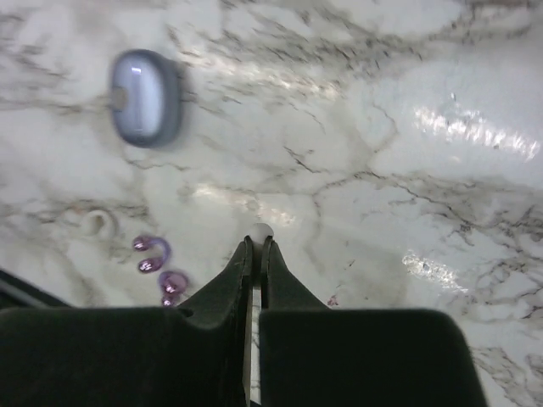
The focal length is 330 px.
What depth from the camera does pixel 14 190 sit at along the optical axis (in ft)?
0.954

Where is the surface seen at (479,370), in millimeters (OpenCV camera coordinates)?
(132, 106, 211)

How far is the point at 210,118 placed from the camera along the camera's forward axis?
9.00 inches

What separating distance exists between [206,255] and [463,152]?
0.602 feet

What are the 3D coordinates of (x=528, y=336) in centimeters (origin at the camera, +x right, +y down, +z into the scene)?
(15.4, 7.9, 20.0)

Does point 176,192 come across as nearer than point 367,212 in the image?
No

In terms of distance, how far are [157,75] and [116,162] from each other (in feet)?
0.273

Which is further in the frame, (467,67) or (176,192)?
(176,192)

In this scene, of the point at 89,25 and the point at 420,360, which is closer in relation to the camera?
the point at 420,360

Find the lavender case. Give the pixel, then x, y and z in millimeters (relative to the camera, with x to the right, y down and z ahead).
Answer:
(146, 96), at (-81, -69, 210)

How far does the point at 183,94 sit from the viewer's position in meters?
0.231

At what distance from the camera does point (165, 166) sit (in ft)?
0.805

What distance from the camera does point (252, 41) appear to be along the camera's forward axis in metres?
0.211

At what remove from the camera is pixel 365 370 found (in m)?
0.030

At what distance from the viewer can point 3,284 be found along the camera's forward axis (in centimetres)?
32.3

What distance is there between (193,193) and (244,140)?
0.182 ft

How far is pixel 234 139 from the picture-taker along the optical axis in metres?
0.227

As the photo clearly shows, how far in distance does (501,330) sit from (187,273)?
21.6cm
